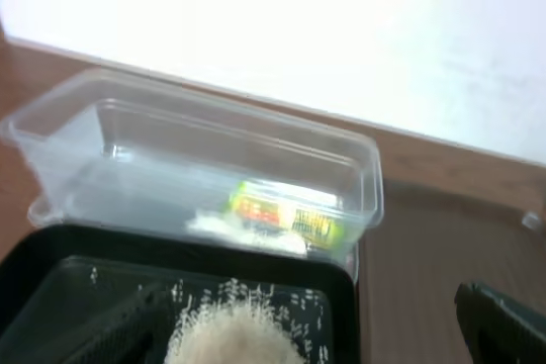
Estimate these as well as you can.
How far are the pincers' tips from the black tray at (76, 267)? Approximately 284 mm
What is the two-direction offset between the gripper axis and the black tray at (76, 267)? Left: 208 mm, then down: 120 mm
